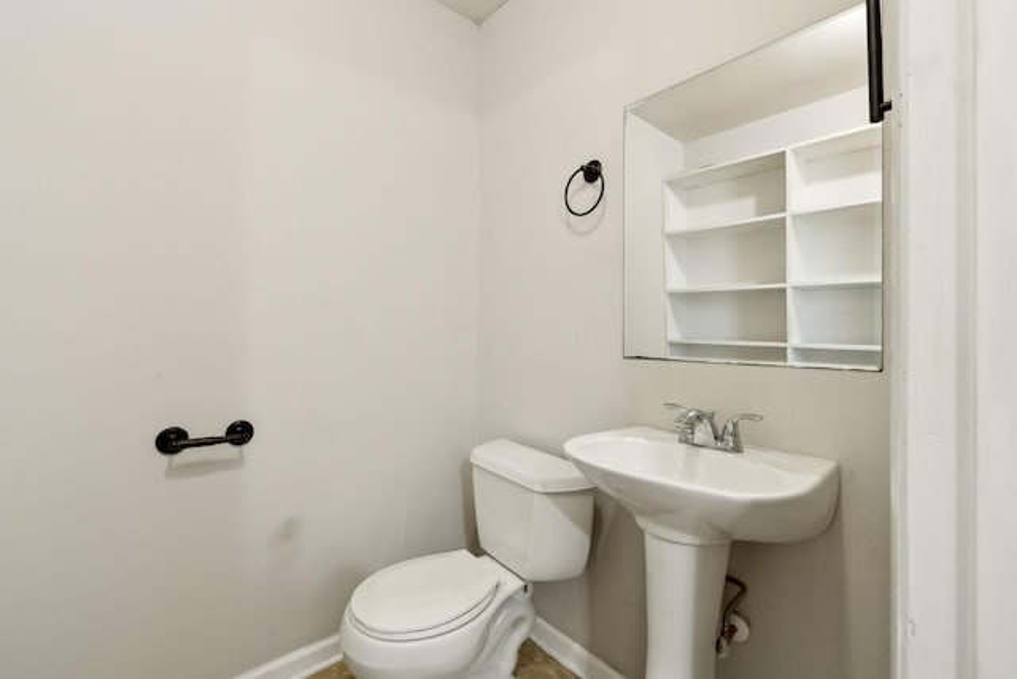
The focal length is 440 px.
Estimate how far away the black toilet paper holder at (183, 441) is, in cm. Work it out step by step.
Edges: (154, 442), (254, 432)
Real size ≈ 27.3 cm
Size in the image = sqrt((254 - 154)^2 + (442 - 432)^2) = 100 px
Depth = focal length * real size / size in the image = 440 * 27.3 / 100 = 120.1 cm
